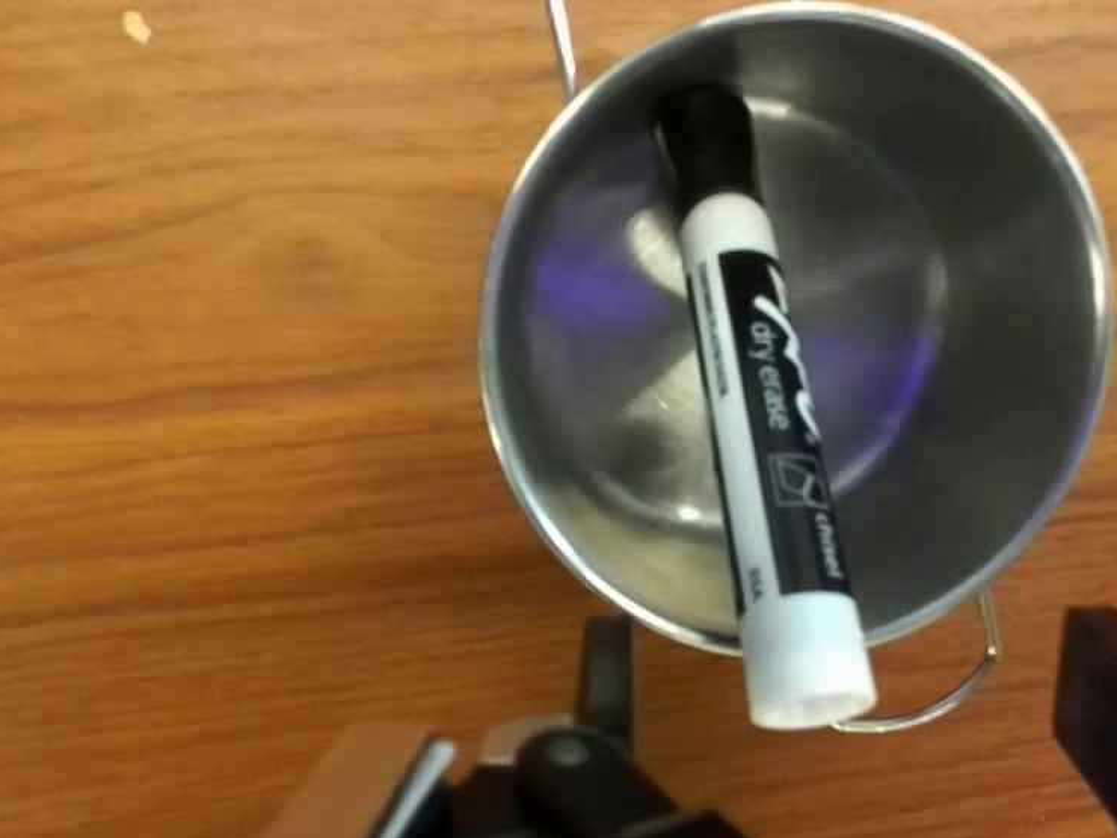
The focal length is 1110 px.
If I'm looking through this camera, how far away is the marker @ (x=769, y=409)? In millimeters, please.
Somewhere near 142 millimetres.

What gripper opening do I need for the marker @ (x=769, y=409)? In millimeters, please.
That'd be about 13 millimetres.

